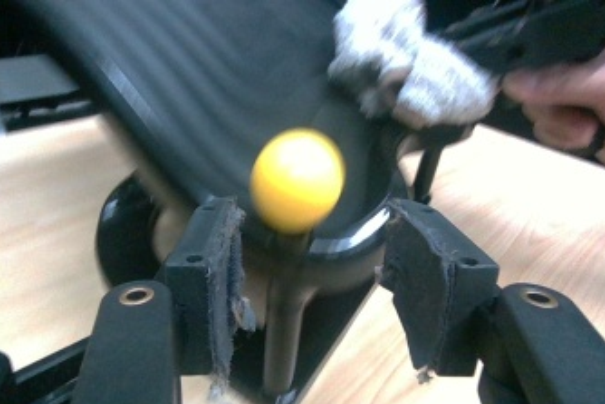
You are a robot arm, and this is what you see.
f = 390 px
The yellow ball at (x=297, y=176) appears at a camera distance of 4.8 in.
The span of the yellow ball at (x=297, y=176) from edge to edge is 1.1 in.
